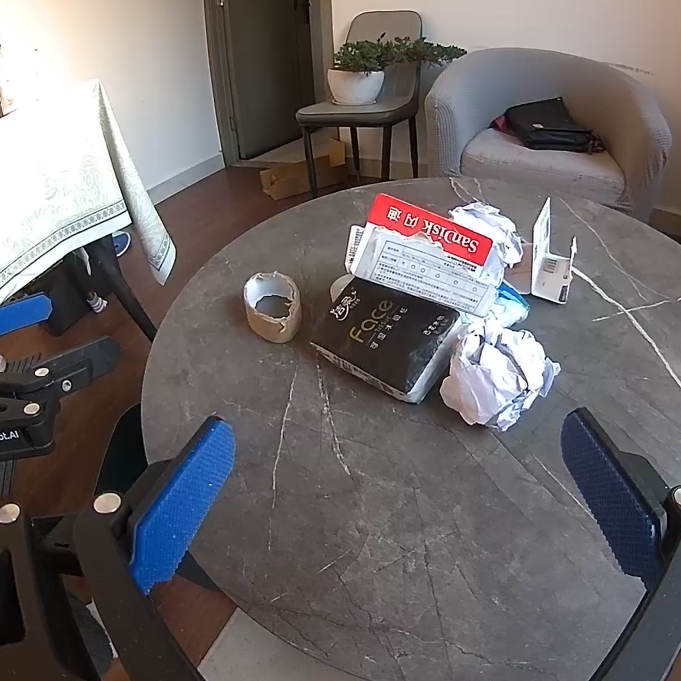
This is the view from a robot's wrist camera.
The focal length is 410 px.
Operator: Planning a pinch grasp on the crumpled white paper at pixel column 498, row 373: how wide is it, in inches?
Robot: 1.8in
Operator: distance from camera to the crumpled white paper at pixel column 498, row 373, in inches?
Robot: 7.2in
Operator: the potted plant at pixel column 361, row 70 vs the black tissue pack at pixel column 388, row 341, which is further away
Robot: the potted plant
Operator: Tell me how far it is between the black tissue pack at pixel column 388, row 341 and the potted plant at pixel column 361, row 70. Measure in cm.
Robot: 137.1cm
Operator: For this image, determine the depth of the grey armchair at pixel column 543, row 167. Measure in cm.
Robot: 102.4cm
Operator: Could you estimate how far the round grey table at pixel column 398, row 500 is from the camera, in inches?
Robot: 6.4in
